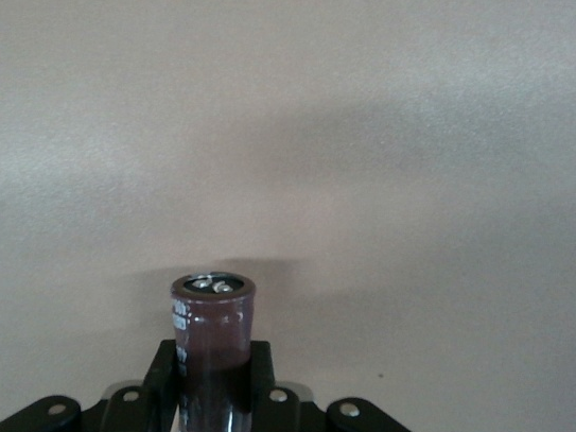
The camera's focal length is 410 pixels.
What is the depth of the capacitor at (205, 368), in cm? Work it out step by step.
Actual size ≈ 2.4 cm
Edges: (178, 368), (250, 368)
Apparent size = 250 − 178 = 72 px
Distance from the camera = focal length × actual size / apparent size = 410 × 2.4 / 72 = 13.7 cm
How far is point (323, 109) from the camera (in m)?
0.165
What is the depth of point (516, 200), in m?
0.169
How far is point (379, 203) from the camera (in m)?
0.171
